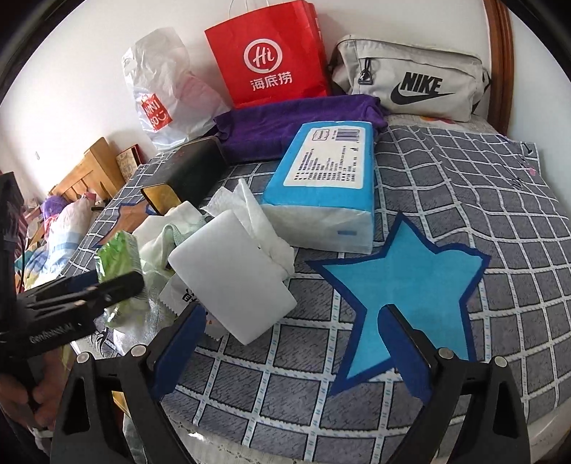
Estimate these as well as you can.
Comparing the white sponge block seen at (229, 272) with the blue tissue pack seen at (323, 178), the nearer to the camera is the white sponge block.
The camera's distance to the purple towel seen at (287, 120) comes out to 0.417 m.
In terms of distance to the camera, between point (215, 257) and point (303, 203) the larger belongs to point (303, 203).
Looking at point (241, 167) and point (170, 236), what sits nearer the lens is point (170, 236).
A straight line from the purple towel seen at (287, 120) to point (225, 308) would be 0.400 m long.
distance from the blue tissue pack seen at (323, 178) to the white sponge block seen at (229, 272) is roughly 0.102 m
